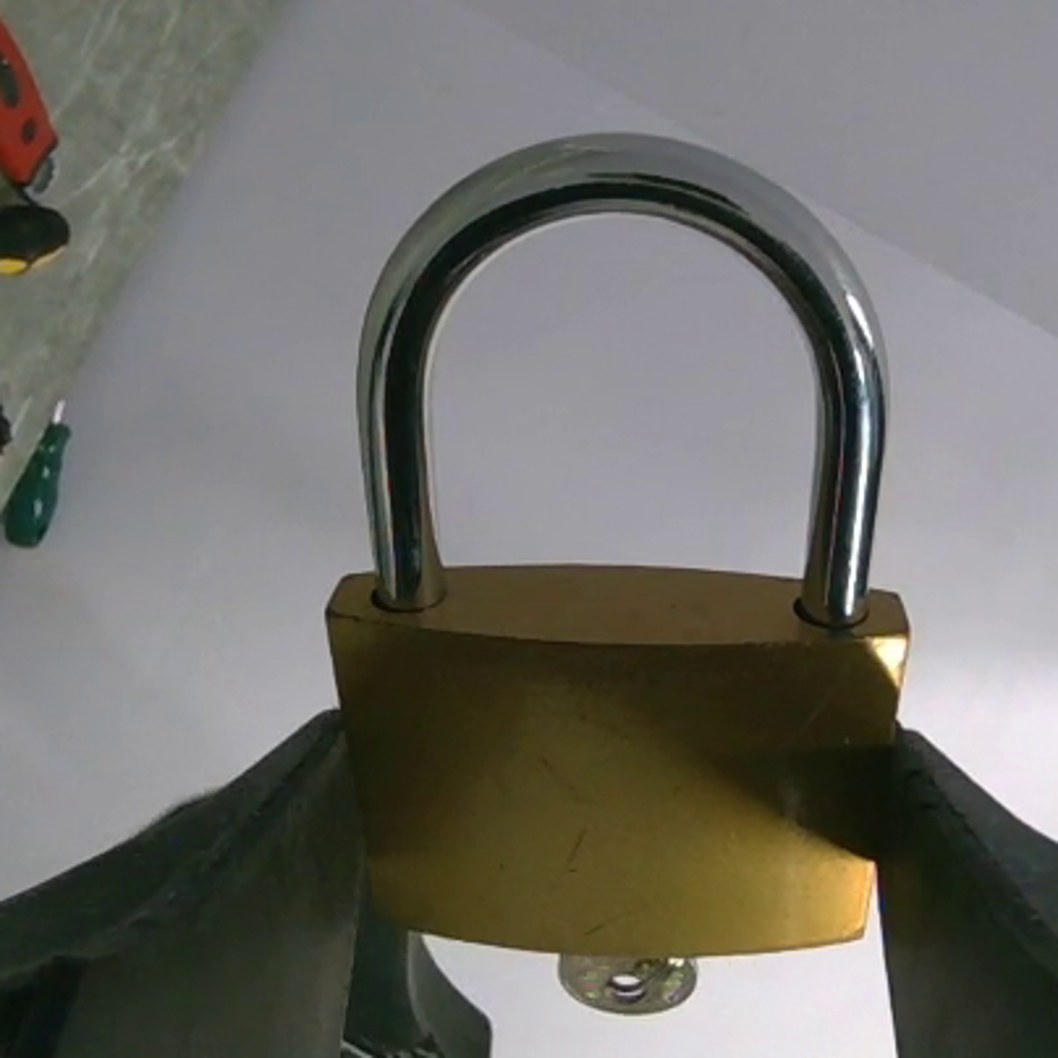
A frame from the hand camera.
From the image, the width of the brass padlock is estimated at five centimetres.
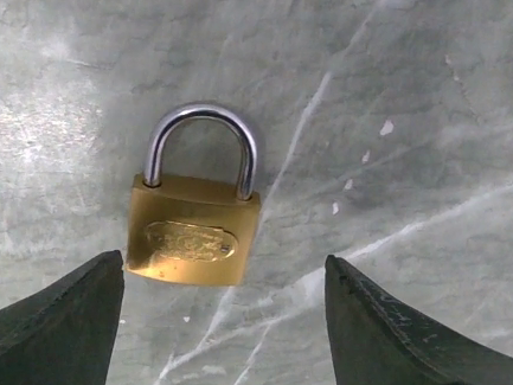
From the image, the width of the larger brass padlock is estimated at four centimetres.
